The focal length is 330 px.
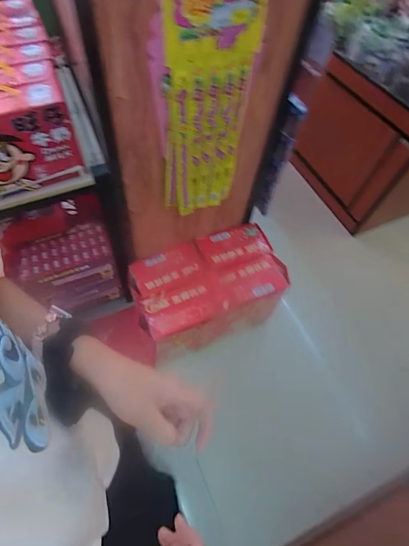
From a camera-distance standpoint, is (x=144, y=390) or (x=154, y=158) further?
(x=154, y=158)

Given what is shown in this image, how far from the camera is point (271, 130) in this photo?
979mm

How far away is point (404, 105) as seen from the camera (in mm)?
1287

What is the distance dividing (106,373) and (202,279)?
36.26 inches

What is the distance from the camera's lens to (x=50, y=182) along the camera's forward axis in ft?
2.51

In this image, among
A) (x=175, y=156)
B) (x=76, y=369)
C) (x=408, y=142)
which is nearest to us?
(x=76, y=369)

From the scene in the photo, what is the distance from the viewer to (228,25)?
21.96 inches

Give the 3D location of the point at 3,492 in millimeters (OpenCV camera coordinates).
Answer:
(-132, 141, 231)

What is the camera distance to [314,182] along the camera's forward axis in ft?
6.11

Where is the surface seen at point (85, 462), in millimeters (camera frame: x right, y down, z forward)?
(-127, 197, 378)

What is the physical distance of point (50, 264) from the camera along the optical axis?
114.8cm

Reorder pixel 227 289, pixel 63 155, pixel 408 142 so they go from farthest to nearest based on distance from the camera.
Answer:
pixel 408 142 → pixel 227 289 → pixel 63 155

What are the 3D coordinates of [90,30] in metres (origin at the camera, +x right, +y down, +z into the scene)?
(-0.209, -0.445, 0.535)

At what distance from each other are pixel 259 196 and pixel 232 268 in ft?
0.95

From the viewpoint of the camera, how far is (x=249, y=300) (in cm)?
122.3

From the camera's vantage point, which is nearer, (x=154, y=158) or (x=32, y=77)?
(x=32, y=77)

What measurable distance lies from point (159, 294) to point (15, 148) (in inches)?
27.41

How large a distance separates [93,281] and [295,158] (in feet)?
4.15

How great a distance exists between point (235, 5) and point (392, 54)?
117.2cm

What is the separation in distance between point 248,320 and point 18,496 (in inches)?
44.35

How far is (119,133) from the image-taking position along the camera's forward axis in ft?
2.42

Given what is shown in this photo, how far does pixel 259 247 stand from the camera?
4.336ft

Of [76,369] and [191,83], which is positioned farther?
[191,83]
